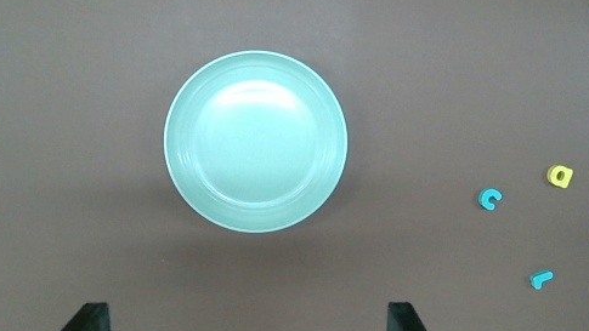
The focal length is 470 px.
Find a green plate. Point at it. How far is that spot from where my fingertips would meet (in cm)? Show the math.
Where the fingertips would meet: at (249, 312), depth ≈ 16.4 cm
Green plate: at (255, 142), depth ≈ 52.6 cm
Ahead = object depth - fingertip depth = 52.6 - 16.4 = 36.2 cm
Right of the fingertips ≈ -1.6 cm
Down from the fingertips ≈ -5.4 cm
Total distance = √(ahead² + right² + down²) = √(36.2² + (-1.6)² + (-5.4)²) = 36.6 cm
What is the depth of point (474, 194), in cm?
55.3
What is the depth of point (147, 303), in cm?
53.8
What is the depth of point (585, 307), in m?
0.57
